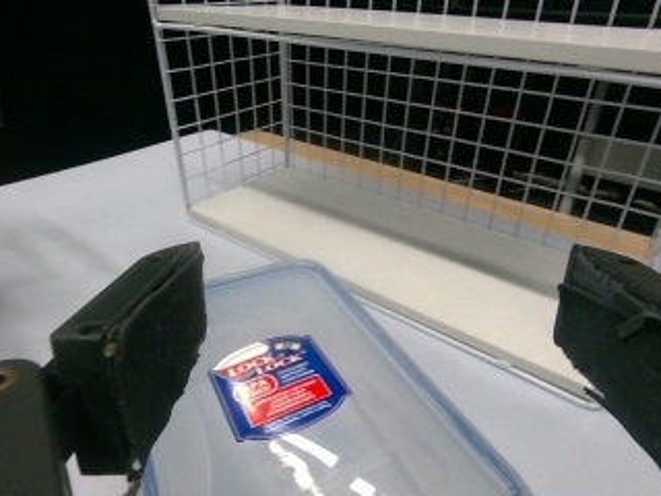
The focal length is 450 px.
Estimate the camera's range to the surface at column 317, row 313. Measure in centimetres.
=> 23.9 centimeters
does the surface at column 428, row 213 exceed 66 centimeters in distance from the camera
=> no
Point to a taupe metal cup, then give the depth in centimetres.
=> not found
